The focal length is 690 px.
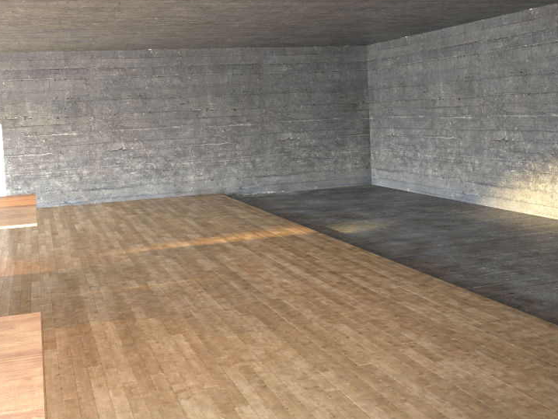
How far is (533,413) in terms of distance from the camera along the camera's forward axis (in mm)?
3228

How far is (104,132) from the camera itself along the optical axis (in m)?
11.2

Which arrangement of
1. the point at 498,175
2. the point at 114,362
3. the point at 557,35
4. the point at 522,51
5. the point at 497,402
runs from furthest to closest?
the point at 498,175, the point at 522,51, the point at 557,35, the point at 114,362, the point at 497,402

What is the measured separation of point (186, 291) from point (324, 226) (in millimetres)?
3440

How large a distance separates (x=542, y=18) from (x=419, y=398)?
6419 mm

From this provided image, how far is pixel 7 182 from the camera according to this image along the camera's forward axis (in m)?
10.8

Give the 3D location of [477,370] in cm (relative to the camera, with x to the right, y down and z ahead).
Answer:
(104, 84, 374)

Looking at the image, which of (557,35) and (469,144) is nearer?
(557,35)

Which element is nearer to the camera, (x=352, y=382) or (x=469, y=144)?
(x=352, y=382)

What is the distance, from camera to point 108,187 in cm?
1135

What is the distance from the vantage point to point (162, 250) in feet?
23.6

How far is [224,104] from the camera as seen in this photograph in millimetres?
11845

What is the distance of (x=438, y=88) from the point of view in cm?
1059

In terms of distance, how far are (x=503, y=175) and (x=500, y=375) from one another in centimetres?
617

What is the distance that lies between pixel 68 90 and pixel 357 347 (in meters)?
8.28

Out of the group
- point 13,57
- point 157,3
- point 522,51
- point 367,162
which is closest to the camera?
point 157,3

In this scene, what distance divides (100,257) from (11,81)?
507cm

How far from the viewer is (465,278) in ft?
19.4

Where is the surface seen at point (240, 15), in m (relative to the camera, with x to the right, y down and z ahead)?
(-0.44, -2.23, 7.72)

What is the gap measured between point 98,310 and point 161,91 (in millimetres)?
6950

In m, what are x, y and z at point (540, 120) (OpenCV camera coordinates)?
(3.25, -1.12, 8.60)

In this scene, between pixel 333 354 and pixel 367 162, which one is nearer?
pixel 333 354

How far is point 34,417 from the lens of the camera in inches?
63.2
